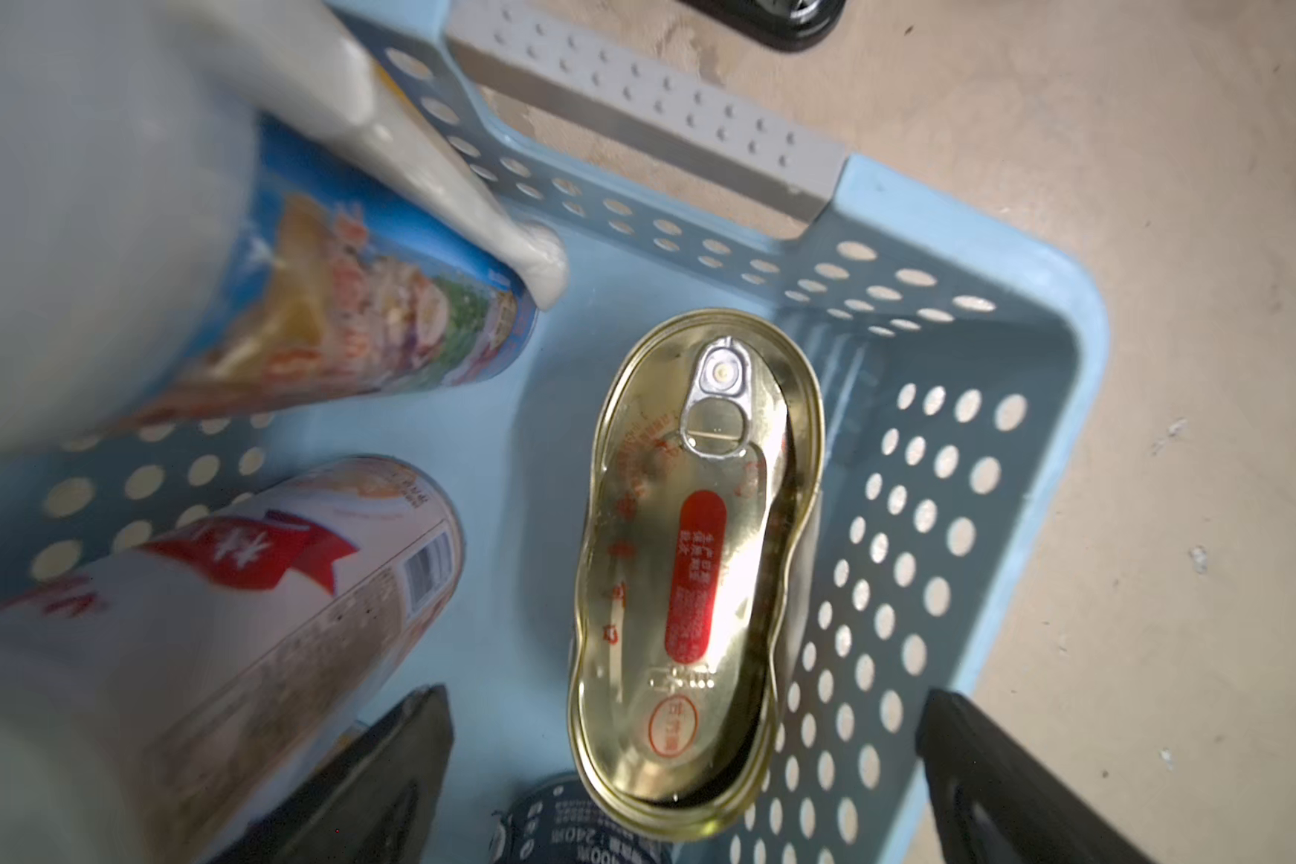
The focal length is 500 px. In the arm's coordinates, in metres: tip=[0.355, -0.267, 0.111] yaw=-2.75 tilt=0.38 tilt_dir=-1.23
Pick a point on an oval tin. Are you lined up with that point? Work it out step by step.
Oval tin: pixel (696, 572)
Where the gripper would land: (694, 632)
Offset right in the picture ≈ 0.001 m
Offset up in the picture ≈ 0.015 m
Picture right, in the arm's axes = (cos(yaw), sin(yaw)) = (cos(-2.75), sin(-2.75)) = (-0.924, -0.382)
Picture up, in the arm's axes = (-sin(yaw), cos(yaw)) = (0.382, -0.924)
Move = offset right · picture right + offset up · picture up = 0.001 · (-0.924, -0.382) + 0.015 · (0.382, -0.924) = (0.005, -0.014) m
New position = tip + move = (0.355, -0.267) + (0.005, -0.014) = (0.360, -0.281) m
Distance to move = √(0.005² + (-0.014)²) = 0.015 m
Lined up (within 0.02 m)? 0.015 < 0.02, so yes
